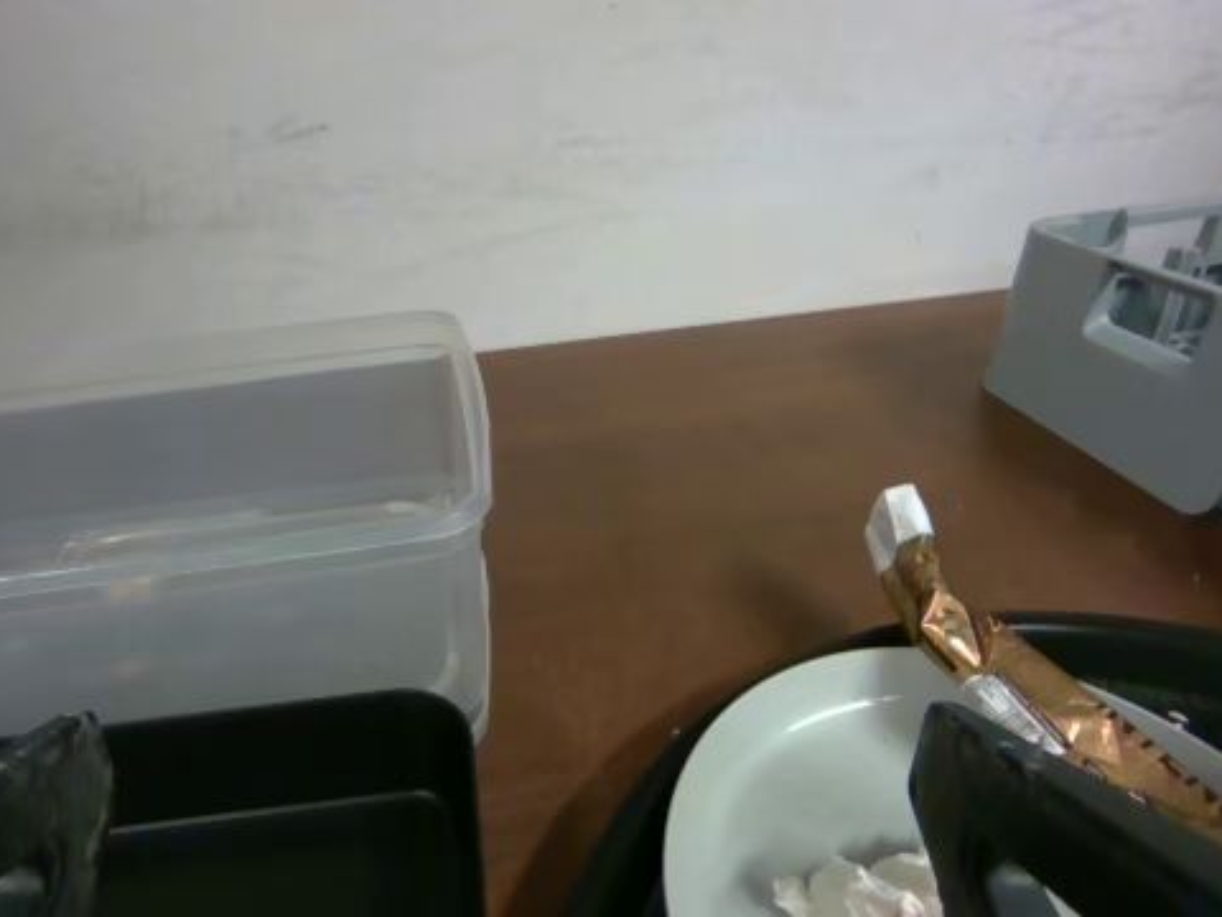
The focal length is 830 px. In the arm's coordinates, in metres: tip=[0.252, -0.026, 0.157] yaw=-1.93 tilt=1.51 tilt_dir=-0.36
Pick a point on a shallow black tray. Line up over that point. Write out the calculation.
Shallow black tray: pixel (294, 803)
Where the gripper would land: below the picture
Gap right in the picture ≈ -0.090 m
Gap up in the picture ≈ 0.126 m
Picture right, in the arm's axes = (cos(yaw), sin(yaw)) = (cos(-1.93), sin(-1.93)) = (-0.352, -0.936)
Picture up, in the arm's axes = (-sin(yaw), cos(yaw)) = (0.936, -0.352)
Move = gap right × picture right + gap up × picture up = -0.090 × (-0.352, -0.936) + 0.126 × (0.936, -0.352) = (0.150, 0.040) m
New position = tip + move = (0.252, -0.026) + (0.150, 0.040) = (0.402, 0.014) m
Distance to move = √(0.150² + 0.040²) = 0.155 m
Lined up before the move (within 0.02 m)? 0.155 ≥ 0.02, so no
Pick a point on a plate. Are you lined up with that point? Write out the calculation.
Plate: pixel (790, 788)
Where the gripper would land: below the picture
Gap right in the picture ≈ 0.080 m
Gap up in the picture ≈ 0.117 m
Picture right, in the arm's axes = (cos(yaw), sin(yaw)) = (cos(-1.93), sin(-1.93)) = (-0.352, -0.936)
Picture up, in the arm's axes = (-sin(yaw), cos(yaw)) = (0.936, -0.352)
Move = gap right × picture right + gap up × picture up = 0.080 × (-0.352, -0.936) + 0.117 × (0.936, -0.352) = (0.081, -0.116) m
New position = tip + move = (0.252, -0.026) + (0.081, -0.116) = (0.333, -0.142) m
Distance to move = √(0.081² + (-0.116)²) = 0.141 m
Lined up (within 0.02 m)? 0.141 ≥ 0.02, so no
